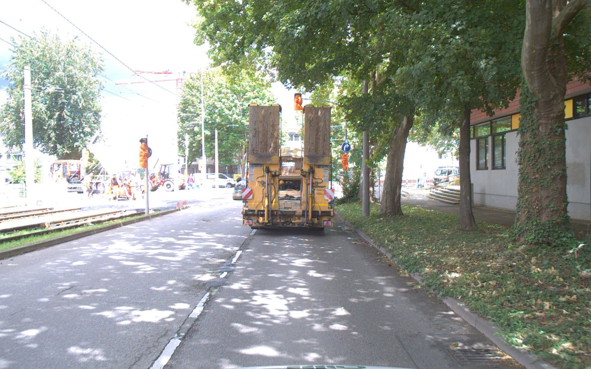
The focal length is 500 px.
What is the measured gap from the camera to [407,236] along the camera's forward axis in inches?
445

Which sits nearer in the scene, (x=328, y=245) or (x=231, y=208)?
(x=328, y=245)

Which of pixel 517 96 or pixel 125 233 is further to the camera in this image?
pixel 125 233

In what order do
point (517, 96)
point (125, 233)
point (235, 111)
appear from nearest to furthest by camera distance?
1. point (517, 96)
2. point (125, 233)
3. point (235, 111)

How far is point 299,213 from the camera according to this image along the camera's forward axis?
13613 millimetres

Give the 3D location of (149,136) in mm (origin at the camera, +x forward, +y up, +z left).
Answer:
(20678, 1768, 6288)

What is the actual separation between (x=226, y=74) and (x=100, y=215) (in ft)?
32.1

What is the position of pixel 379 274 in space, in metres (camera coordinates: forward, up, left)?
(8.35, -1.48, -1.34)

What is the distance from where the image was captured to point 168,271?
8192 millimetres

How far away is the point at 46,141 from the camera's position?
5918 centimetres

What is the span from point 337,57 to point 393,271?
4.26 metres

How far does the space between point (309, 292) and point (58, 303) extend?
3175mm

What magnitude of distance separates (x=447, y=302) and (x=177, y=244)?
7199mm

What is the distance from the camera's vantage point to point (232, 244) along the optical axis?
38.9ft

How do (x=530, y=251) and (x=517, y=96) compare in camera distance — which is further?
(x=517, y=96)

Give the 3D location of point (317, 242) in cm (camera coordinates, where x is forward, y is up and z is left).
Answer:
(1271, -148, -44)

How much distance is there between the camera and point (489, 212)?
2074 centimetres

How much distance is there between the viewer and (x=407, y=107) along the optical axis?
465 inches

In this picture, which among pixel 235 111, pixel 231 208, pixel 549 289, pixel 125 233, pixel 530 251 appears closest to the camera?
pixel 549 289

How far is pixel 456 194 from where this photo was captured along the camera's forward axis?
30.3 metres

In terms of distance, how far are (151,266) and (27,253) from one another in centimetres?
313

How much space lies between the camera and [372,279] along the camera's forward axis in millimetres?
7814

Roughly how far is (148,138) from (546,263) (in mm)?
17049
